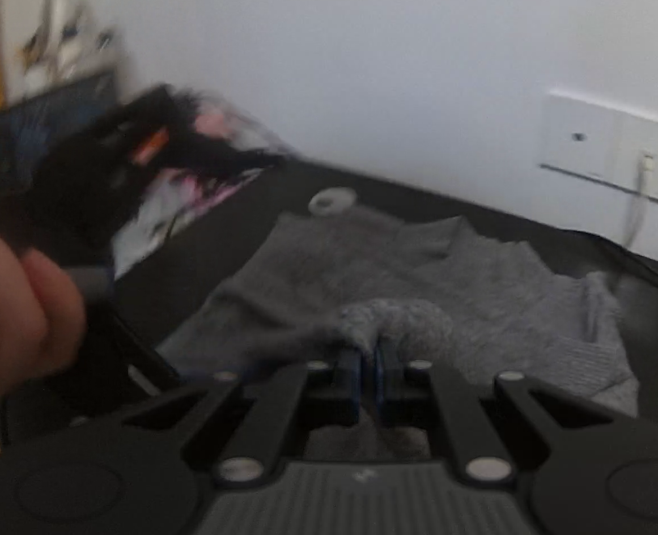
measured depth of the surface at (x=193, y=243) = 474 millimeters
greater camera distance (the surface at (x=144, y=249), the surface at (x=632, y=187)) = The surface at (x=144, y=249)
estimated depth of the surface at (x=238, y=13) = 545 millimeters
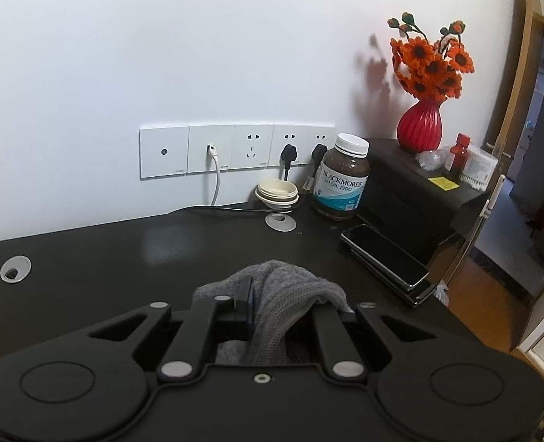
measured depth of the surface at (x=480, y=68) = 775 millimeters
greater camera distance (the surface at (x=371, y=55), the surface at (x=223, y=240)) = The surface at (x=371, y=55)
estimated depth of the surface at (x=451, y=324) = 367 millimeters
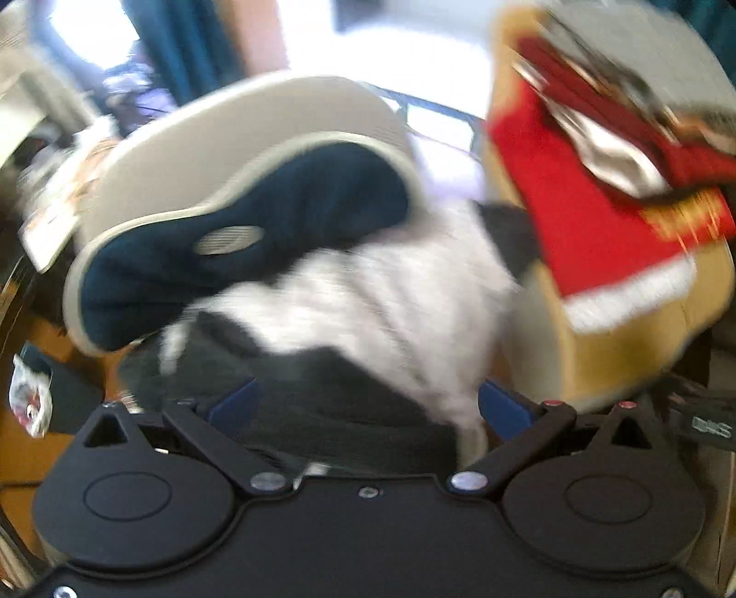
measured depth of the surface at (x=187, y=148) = 271 millimeters
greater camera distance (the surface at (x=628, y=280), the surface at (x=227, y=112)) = The surface at (x=628, y=280)
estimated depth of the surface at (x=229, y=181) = 282 millimeters
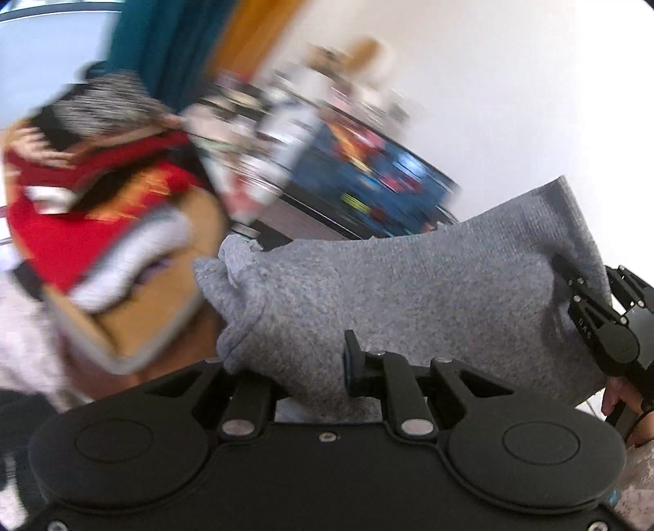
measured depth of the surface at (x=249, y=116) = 729 millimeters
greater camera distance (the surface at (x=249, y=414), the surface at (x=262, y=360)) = The surface at (x=262, y=360)
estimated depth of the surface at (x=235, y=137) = 698 millimeters
